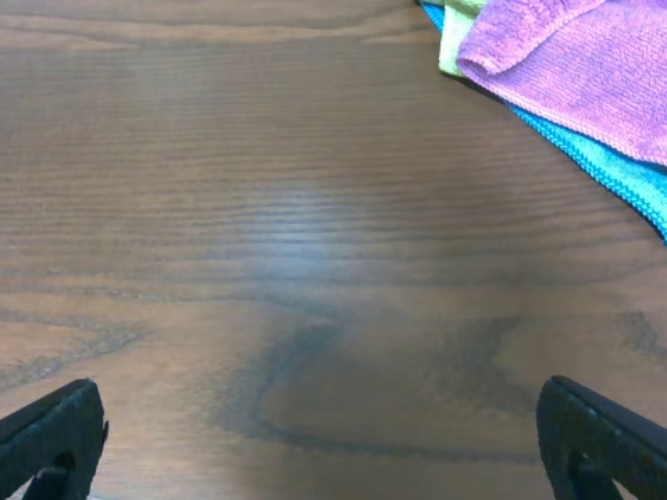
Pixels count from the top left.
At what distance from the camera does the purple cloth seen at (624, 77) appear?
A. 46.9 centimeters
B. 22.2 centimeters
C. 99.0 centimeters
B

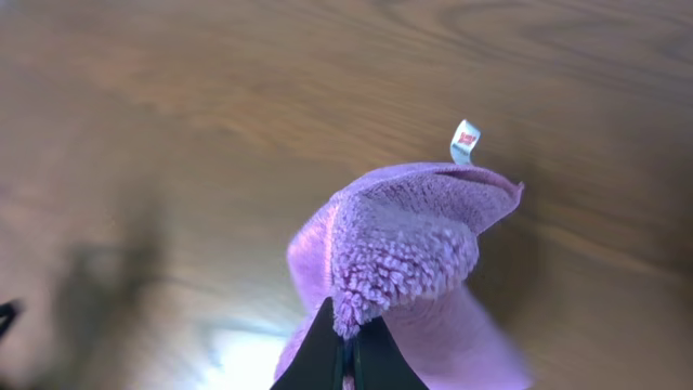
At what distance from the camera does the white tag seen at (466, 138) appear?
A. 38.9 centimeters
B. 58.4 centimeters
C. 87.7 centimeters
A

